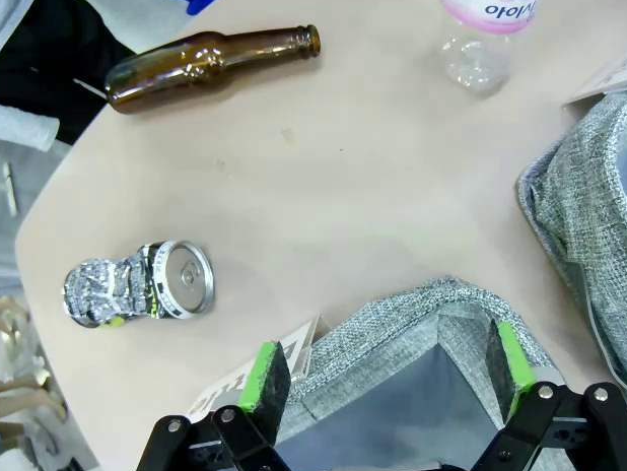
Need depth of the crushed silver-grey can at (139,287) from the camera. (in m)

I'd say 0.238 meters.

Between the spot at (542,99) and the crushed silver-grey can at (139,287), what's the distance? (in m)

Estimated: 0.318 meters.

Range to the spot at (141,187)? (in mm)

It's 307 millimeters away.

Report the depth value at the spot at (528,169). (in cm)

Maybe 21.4 centimeters.

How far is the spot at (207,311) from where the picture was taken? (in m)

Depth: 0.273 meters.

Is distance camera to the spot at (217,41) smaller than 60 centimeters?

yes

